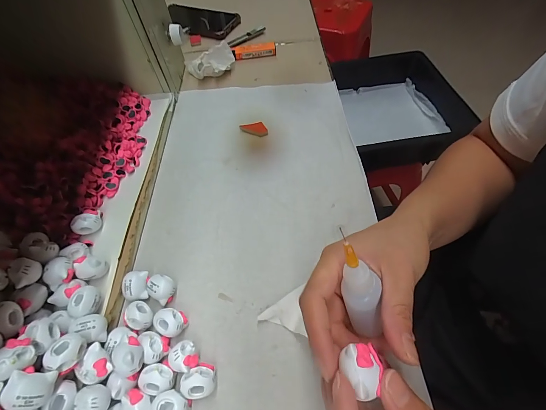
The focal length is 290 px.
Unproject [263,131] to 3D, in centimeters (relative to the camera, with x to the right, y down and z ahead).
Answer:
(-1.3, -9.6, 37.4)

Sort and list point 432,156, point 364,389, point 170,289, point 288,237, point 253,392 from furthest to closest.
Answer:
point 432,156, point 288,237, point 170,289, point 253,392, point 364,389

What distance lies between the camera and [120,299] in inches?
10.05

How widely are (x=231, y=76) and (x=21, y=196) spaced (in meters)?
0.322

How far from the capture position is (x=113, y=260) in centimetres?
26.7

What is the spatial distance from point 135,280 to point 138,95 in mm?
261

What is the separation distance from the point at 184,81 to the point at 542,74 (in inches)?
17.73

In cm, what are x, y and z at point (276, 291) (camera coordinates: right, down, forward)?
(0.3, 7.9, 26.1)

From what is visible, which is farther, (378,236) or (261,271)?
(261,271)

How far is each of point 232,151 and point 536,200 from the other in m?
0.293

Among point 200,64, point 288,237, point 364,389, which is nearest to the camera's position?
point 364,389

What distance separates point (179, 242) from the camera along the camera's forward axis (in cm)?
29.5

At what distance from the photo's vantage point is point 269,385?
22.0cm

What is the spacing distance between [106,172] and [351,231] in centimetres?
27.2

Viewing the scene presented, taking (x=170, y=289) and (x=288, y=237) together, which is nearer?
(x=170, y=289)

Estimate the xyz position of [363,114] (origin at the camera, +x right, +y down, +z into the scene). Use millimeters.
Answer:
(244, -242, 770)

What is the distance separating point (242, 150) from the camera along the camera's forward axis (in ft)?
1.171

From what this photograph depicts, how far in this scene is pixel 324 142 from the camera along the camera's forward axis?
35.2cm

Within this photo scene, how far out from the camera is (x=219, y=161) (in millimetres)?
353

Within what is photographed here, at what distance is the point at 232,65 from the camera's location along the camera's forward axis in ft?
1.525

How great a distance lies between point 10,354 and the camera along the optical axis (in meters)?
0.182

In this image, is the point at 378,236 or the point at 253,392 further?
the point at 253,392

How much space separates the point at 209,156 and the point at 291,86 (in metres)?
0.168
